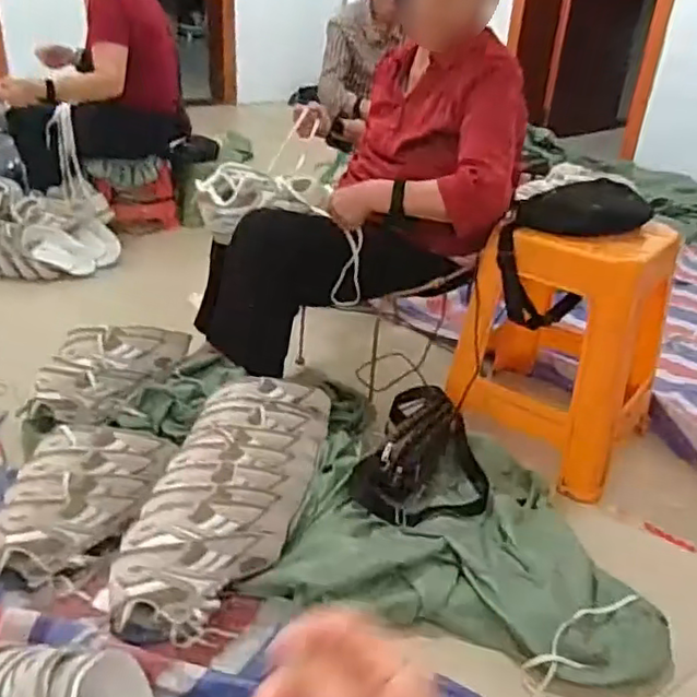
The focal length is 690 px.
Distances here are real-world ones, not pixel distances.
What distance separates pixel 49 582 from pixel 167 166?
1600mm

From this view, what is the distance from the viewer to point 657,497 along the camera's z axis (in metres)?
1.249

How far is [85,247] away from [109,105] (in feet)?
1.630

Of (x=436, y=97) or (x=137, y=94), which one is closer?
(x=436, y=97)

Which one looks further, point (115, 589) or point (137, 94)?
point (137, 94)

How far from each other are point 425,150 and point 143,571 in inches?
35.97

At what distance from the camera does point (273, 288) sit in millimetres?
1365

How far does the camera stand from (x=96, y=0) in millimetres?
2051

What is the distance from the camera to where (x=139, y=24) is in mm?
2117

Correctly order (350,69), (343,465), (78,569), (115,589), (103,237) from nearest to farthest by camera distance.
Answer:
1. (115,589)
2. (78,569)
3. (343,465)
4. (103,237)
5. (350,69)

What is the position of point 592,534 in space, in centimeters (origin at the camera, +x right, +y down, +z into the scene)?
(45.5, 34.7, 127.5)

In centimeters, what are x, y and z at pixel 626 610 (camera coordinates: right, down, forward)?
(42.4, 39.9, 104.6)

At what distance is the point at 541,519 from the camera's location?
115.4cm

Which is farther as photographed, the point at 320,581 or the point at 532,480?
the point at 532,480

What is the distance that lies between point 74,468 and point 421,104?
925mm

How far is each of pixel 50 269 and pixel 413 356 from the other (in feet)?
3.609

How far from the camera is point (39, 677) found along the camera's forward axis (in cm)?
76.7

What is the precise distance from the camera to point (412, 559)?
3.463 ft

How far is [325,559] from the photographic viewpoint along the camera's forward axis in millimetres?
1046

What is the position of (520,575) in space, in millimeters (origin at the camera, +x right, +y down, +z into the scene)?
(265, 349, 1055)

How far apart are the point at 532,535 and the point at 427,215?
0.577 metres

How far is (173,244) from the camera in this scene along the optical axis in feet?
6.818

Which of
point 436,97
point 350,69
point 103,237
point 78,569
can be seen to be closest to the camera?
point 78,569
